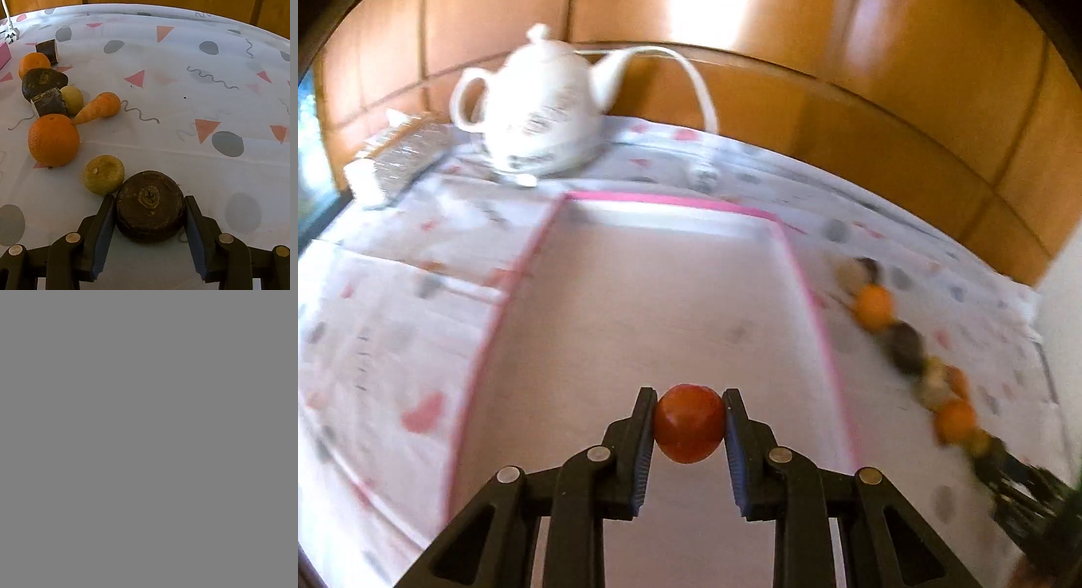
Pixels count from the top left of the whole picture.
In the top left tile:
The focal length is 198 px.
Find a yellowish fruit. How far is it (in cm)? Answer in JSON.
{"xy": [104, 174], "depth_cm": 11.7}
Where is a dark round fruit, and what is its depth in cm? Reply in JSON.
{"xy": [150, 214], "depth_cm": 10.1}
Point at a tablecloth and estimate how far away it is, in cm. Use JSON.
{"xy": [249, 117], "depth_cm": 18.3}
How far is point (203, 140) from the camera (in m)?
0.161
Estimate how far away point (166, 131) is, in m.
0.165
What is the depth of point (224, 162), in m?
0.148
